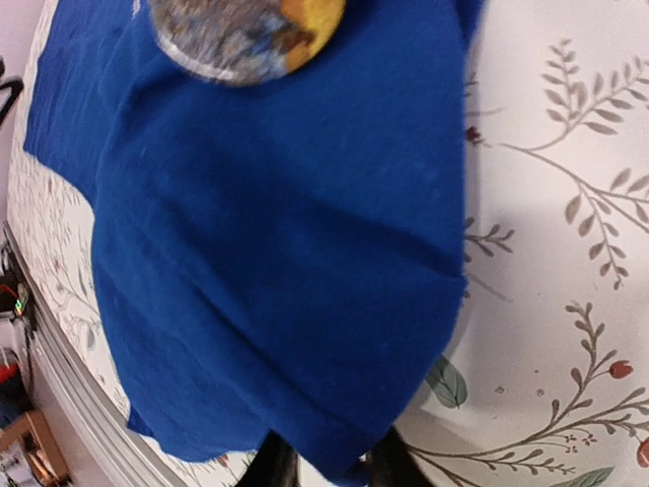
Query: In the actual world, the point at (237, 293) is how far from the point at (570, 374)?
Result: ~97 mm
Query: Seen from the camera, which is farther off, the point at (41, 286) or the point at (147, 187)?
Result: the point at (41, 286)
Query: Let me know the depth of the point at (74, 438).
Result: ~316 mm
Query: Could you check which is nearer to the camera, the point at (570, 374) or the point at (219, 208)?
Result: the point at (570, 374)
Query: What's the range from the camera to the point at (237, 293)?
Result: ~102 mm
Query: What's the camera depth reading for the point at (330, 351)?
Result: ~90 mm
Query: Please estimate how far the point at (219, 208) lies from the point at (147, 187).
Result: ~37 mm
